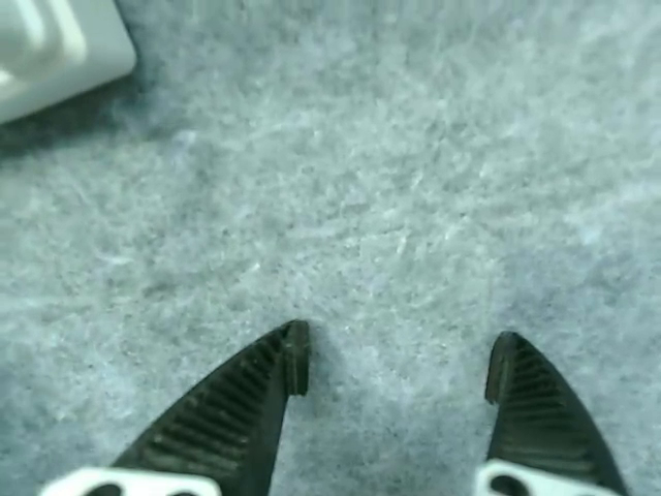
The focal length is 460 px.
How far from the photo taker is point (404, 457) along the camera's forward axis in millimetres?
125

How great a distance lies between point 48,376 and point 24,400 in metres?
0.01

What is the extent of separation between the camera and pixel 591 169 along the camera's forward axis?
105mm

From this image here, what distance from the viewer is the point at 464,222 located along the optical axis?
109mm

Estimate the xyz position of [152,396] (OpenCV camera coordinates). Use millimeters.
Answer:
(-51, 39, 124)

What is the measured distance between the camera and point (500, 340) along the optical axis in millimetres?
112

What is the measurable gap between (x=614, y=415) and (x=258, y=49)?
0.407ft

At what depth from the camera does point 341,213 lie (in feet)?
0.36

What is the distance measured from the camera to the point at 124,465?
7.8cm

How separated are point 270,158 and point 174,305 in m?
0.04

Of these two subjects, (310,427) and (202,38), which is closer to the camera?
(202,38)

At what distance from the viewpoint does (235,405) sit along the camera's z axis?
89mm

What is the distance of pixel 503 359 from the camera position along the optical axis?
0.346ft

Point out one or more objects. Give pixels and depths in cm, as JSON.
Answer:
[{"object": "grey felt table", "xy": [414, 155], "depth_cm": 10.6}]

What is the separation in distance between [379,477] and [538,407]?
5.5 centimetres

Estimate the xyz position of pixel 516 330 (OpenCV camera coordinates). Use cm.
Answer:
(4.3, 2.0, 11.5)

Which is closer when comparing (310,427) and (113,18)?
(113,18)

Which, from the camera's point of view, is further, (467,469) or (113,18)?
(467,469)
